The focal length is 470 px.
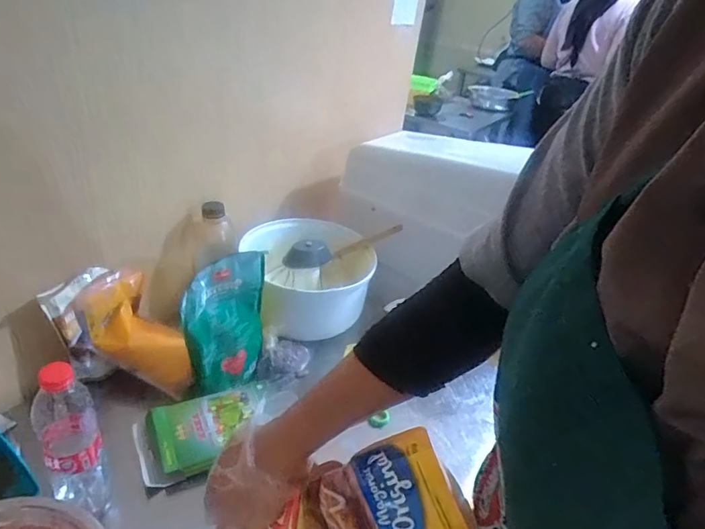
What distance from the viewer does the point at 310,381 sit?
83.4 cm

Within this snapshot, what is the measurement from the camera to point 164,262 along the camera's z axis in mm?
857

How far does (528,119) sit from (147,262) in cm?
208.2

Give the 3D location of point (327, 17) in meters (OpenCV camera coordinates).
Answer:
(-0.053, -0.493, 0.944)

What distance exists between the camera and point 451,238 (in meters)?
1.05

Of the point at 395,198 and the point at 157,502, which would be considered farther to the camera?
the point at 395,198

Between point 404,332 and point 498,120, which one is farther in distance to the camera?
point 498,120

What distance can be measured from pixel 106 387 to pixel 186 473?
0.22 metres

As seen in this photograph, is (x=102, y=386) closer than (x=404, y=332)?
No

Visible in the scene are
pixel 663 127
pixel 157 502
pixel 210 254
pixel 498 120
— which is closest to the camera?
pixel 663 127

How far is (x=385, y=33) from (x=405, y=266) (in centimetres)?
60.3

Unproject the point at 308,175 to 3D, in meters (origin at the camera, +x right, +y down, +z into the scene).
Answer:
(-0.113, -0.225, 1.195)

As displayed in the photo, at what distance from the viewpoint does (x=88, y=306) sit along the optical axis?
0.72m

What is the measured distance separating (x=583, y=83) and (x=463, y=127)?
1.840ft

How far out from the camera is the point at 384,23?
119.0cm

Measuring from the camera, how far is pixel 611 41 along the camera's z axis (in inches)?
86.48

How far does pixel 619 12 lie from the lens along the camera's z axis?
7.237 feet

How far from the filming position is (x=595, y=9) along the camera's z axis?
2.27 metres

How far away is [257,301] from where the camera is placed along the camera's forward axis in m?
0.79

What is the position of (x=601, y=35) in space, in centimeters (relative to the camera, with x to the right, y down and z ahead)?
(112.1, -103.6, 223.2)

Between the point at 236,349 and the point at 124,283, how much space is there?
8.89 inches

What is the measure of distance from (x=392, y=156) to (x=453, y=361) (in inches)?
27.34

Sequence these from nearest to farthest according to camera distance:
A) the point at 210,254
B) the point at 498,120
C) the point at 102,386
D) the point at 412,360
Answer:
the point at 412,360, the point at 102,386, the point at 210,254, the point at 498,120
